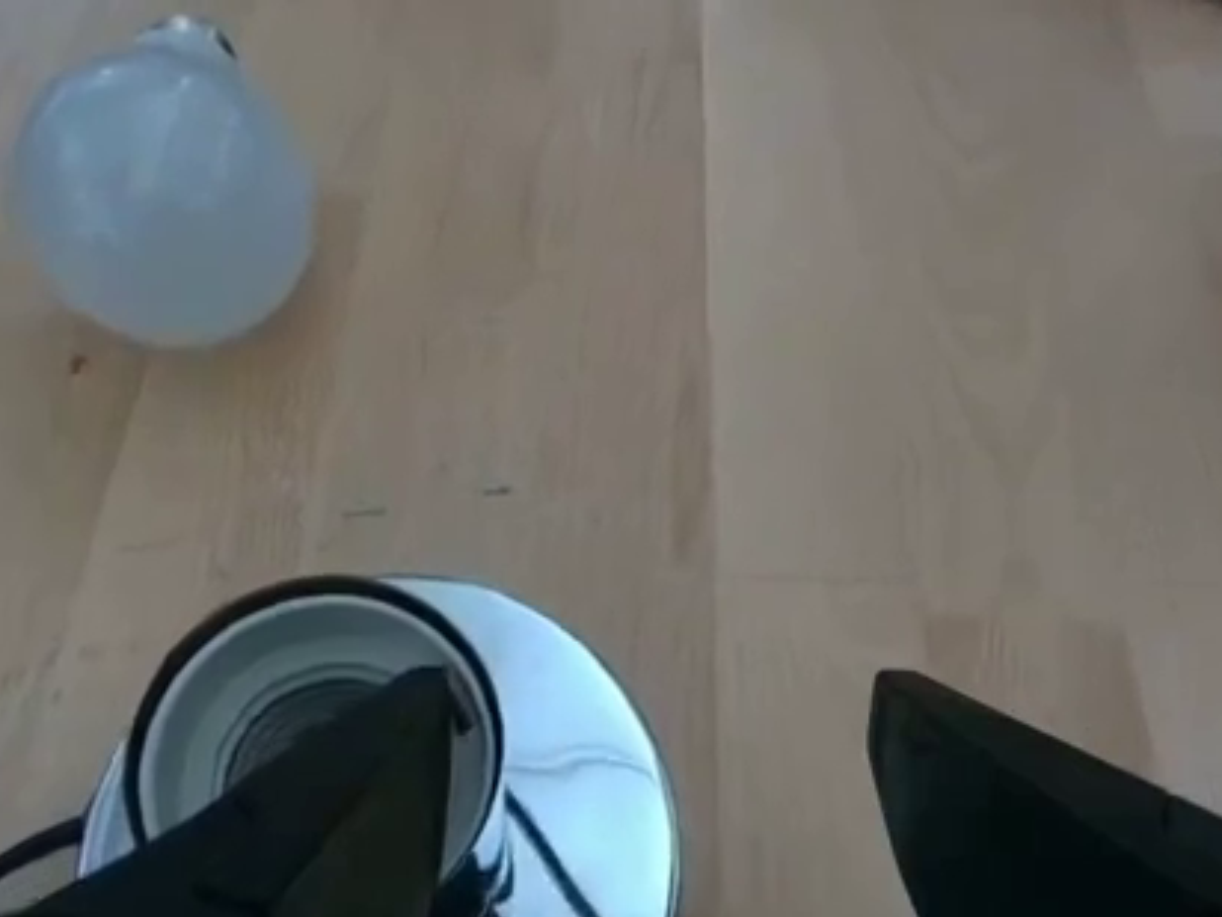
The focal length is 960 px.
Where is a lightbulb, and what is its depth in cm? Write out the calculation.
Position in the image: (161, 206)
Edge pixels: (43, 269), (282, 125)
Size in pixels = √((282 - 43)² + (269 - 125)²) = 279 px
True size ≈ 5.8 cm
Distance from the camera = focal length × true size / size in pixels = 960 × 5.8 / 279 = 20.0 cm
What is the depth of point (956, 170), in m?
0.261
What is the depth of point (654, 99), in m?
0.268
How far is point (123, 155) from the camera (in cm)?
19.0
